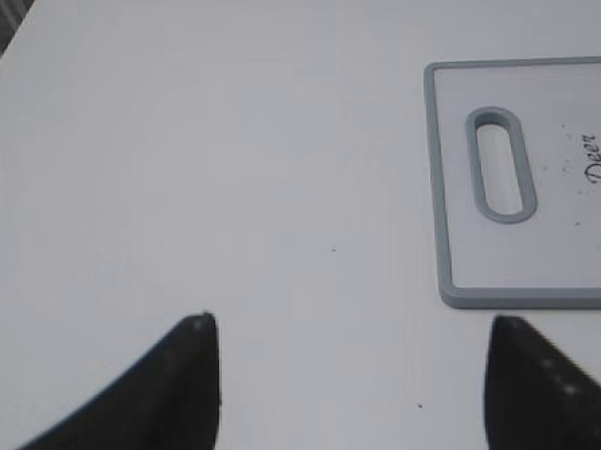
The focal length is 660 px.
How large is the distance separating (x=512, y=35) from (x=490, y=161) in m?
0.155

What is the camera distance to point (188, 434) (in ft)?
0.357

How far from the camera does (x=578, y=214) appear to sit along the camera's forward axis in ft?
1.383

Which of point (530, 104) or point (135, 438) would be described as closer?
point (135, 438)

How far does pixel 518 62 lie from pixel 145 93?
0.308 metres

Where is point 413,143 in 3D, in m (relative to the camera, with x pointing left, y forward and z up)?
(-0.084, 0.485, 0.061)

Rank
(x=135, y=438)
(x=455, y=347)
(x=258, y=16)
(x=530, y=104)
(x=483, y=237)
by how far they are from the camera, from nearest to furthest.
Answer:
(x=135, y=438) → (x=455, y=347) → (x=483, y=237) → (x=530, y=104) → (x=258, y=16)

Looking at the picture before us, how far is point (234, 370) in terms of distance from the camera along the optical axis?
1.273ft

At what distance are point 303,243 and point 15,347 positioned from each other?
18.4cm

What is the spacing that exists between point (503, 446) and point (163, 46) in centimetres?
54.5

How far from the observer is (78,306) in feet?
1.406

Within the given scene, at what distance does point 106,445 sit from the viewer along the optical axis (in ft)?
0.260

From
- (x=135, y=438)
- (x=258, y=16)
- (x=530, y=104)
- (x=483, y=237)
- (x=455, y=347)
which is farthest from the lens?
(x=258, y=16)

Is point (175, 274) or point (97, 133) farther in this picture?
point (97, 133)

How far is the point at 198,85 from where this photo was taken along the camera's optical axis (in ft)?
1.825

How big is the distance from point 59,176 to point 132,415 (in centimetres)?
45.2

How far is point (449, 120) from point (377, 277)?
14.9 cm

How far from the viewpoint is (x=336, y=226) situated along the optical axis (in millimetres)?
444

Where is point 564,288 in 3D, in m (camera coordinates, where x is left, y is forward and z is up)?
(-0.157, 0.389, -0.038)

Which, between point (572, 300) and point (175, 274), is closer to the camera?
point (572, 300)

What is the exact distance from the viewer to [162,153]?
509 millimetres

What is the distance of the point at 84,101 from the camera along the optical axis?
0.558 meters

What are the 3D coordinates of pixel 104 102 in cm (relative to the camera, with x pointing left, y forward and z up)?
(16.2, 55.6, 10.2)
